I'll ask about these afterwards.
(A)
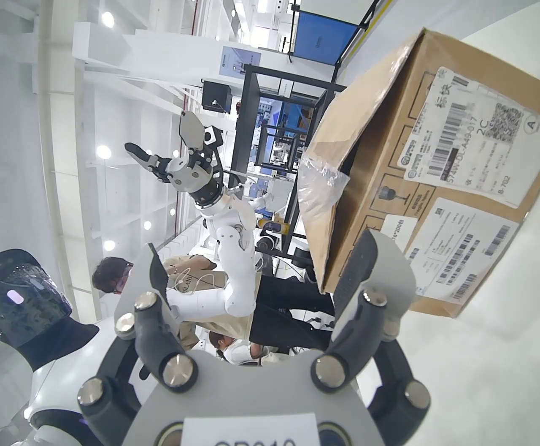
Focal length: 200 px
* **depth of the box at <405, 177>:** 17.0 centimetres.
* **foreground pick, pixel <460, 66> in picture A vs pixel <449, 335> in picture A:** Pixel <460, 66> in picture A.
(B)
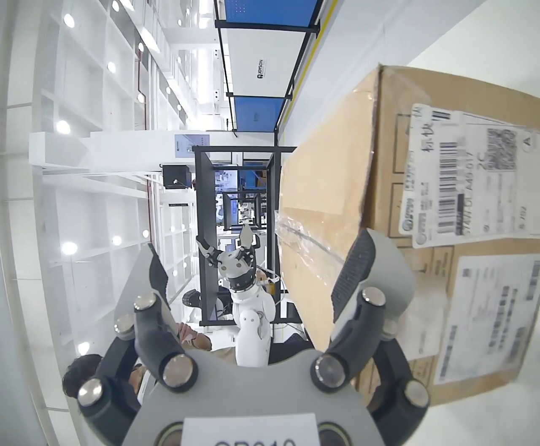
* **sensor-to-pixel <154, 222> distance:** 483.2 centimetres.
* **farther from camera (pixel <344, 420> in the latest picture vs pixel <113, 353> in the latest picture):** Pixel <113, 353> in the latest picture.
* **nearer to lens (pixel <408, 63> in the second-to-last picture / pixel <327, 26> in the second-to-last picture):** Pixel <408, 63> in the second-to-last picture.
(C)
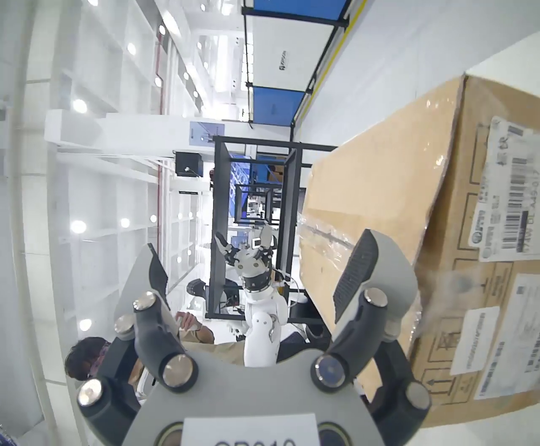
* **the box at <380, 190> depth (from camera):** 17.5 centimetres.
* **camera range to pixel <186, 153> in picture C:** 370.7 centimetres.
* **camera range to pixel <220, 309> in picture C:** 91.5 centimetres.
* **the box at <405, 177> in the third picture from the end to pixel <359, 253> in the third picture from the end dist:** 12.1 centimetres.
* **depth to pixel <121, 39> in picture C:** 329.3 centimetres.
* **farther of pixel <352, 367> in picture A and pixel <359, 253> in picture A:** Pixel <359, 253> in picture A.
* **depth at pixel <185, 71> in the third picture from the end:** 333.4 centimetres.
